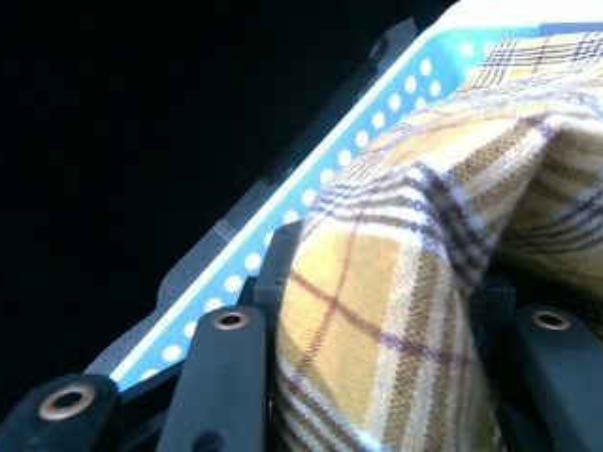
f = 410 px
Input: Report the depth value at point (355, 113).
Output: About 229 mm
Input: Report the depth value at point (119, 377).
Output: About 202 mm
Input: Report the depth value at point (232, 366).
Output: About 63 mm
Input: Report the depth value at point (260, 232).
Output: About 217 mm
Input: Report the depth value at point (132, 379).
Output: About 205 mm
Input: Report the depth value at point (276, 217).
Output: About 219 mm
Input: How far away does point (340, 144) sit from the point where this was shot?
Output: About 228 mm
